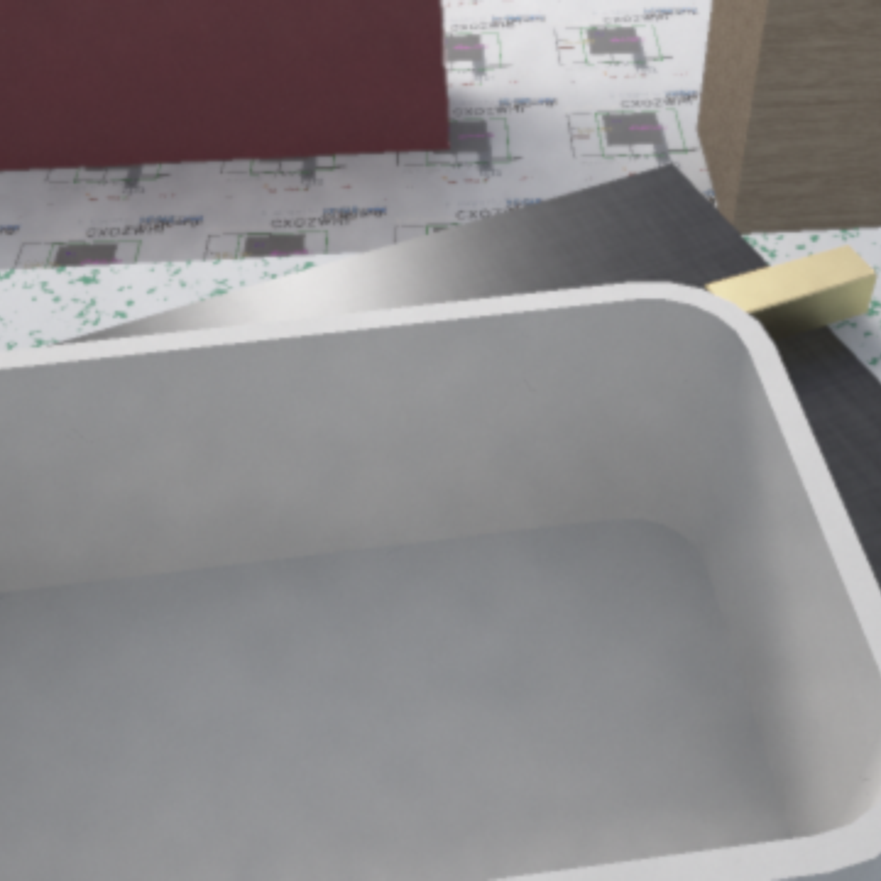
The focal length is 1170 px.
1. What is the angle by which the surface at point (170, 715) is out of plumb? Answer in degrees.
90°
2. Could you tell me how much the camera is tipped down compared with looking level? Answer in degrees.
48°
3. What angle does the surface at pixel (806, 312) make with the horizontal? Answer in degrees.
90°
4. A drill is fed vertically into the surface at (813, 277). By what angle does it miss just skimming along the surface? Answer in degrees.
88°
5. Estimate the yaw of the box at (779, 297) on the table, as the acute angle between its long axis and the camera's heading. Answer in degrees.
74°
